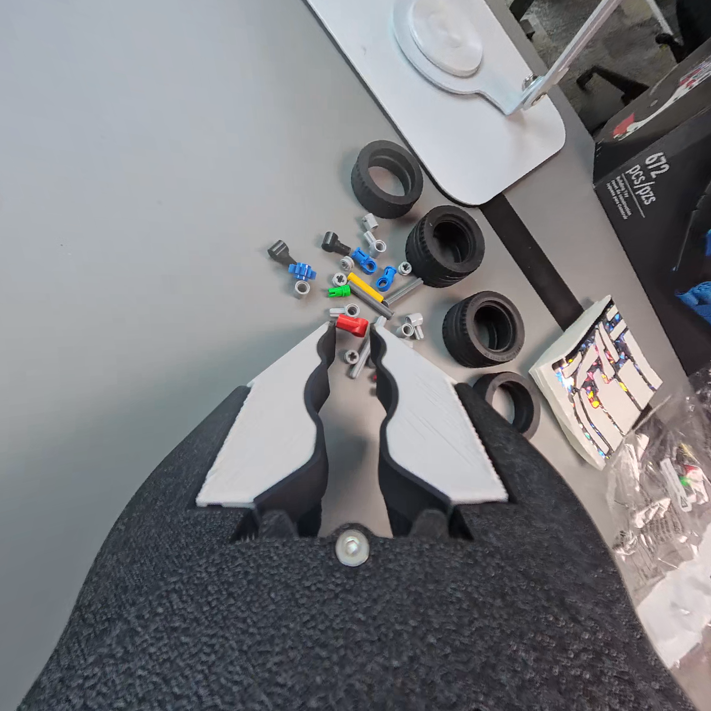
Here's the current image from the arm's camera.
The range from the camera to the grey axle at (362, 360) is 15.7 cm.
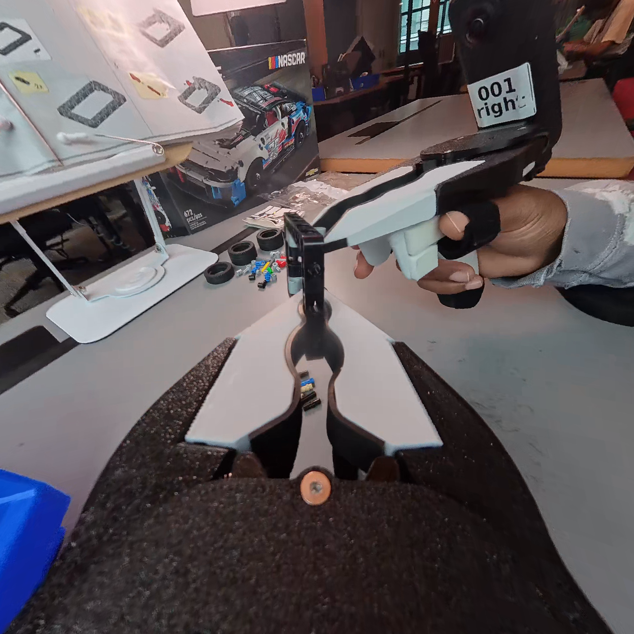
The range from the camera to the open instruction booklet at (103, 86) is 30.8 cm.
